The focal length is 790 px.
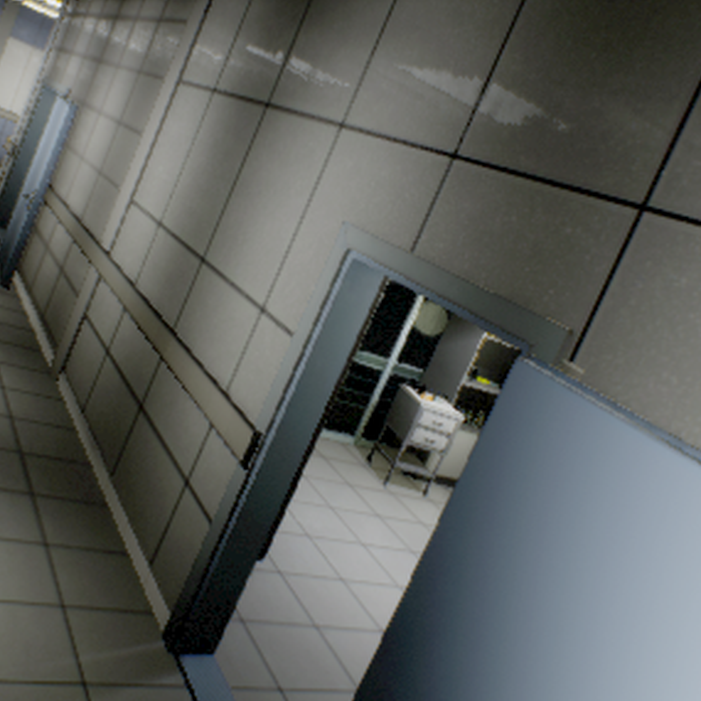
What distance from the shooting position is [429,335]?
8289mm

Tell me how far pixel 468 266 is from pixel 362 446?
5.66 metres

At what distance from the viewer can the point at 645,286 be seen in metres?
2.29

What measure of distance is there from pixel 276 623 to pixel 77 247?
398 cm

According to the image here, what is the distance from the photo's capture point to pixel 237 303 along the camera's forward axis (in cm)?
420

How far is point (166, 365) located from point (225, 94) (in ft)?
6.06

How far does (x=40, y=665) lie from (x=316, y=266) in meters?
2.08

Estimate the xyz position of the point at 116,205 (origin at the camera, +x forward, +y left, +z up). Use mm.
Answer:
(6202, 1922, 1198)

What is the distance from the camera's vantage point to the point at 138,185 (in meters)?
5.98

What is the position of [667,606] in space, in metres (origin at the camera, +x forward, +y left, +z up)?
(1.87, -0.69, -0.56)

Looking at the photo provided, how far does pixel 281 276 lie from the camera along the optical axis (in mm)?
3901

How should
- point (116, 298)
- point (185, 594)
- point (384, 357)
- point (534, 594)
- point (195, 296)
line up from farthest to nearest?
point (384, 357) > point (116, 298) > point (195, 296) > point (185, 594) > point (534, 594)

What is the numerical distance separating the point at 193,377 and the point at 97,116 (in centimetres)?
440

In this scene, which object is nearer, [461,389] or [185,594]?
[185,594]

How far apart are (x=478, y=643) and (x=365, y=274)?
170 centimetres

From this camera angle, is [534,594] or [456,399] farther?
[456,399]

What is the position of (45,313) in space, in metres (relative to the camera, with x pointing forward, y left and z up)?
(7.14, 2.87, 0.36)

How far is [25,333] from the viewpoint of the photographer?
23.1 ft

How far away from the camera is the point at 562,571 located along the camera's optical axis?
6.97ft

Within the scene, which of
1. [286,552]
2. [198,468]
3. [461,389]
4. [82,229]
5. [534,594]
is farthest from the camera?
[461,389]

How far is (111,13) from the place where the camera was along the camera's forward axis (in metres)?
8.16

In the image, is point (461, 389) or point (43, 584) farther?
point (461, 389)

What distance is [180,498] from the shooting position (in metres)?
4.16
